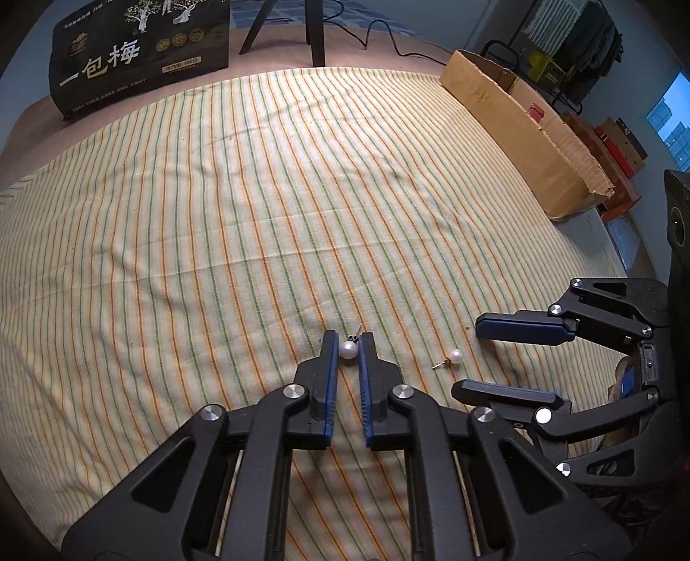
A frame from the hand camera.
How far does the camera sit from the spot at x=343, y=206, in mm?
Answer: Roughly 157 mm
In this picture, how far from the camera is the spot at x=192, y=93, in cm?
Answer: Roughly 18.0 cm
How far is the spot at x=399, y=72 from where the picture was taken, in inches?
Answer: Roughly 10.8 in
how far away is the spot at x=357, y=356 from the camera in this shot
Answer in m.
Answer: Roughly 0.124 m
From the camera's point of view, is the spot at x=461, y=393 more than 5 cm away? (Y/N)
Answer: Y
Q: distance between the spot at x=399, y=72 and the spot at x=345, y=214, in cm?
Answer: Roughly 26.6 cm
